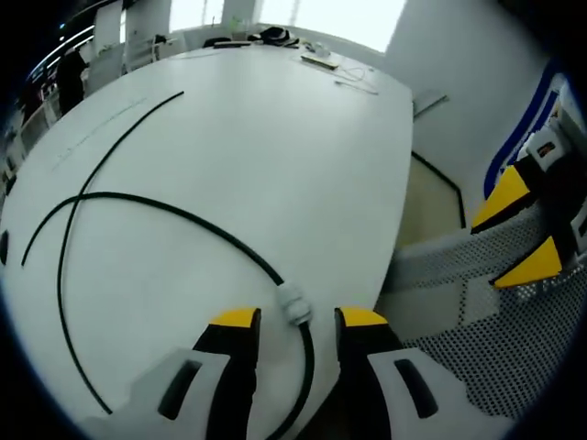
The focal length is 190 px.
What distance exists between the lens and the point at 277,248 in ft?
0.532

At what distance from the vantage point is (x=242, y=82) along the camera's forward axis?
1.162 ft

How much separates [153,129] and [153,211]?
17.1 cm

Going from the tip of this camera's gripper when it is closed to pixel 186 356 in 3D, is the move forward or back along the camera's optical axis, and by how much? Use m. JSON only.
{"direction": "back", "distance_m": 0.066}

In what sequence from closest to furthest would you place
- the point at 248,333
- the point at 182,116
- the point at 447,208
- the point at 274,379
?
1. the point at 248,333
2. the point at 274,379
3. the point at 182,116
4. the point at 447,208

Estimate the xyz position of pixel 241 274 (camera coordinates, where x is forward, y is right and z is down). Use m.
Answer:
(0.143, -0.043, 0.042)

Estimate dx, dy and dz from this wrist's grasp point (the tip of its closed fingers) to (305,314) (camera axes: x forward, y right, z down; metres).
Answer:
(0.015, 0.003, 0.010)

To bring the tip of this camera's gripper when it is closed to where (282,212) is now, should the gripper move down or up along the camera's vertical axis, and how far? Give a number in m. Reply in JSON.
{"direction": "up", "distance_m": 0.067}

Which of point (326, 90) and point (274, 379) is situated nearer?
point (274, 379)

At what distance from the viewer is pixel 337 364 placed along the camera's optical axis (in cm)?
11.8

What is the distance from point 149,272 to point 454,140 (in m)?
2.477

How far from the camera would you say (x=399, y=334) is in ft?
0.415

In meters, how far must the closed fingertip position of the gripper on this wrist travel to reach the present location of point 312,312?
0.027

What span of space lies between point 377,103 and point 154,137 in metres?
0.565

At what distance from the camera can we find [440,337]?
0.312 feet

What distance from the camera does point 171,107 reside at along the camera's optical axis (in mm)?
257

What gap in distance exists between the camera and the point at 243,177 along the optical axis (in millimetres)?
197

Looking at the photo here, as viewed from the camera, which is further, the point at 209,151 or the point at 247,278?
the point at 209,151

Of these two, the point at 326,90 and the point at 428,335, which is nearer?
the point at 428,335

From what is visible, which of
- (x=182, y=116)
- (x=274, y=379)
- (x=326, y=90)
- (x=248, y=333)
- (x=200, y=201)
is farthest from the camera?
(x=326, y=90)

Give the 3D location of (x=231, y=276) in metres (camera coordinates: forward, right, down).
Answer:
(0.141, -0.051, 0.043)

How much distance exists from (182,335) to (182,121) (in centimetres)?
29.1

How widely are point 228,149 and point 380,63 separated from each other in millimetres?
2040

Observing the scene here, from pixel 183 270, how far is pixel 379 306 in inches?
7.00

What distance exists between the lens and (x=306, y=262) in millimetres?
160

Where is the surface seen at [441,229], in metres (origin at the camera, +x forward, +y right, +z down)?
(1.408, 1.313, 0.077)

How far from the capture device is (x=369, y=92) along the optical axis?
519mm
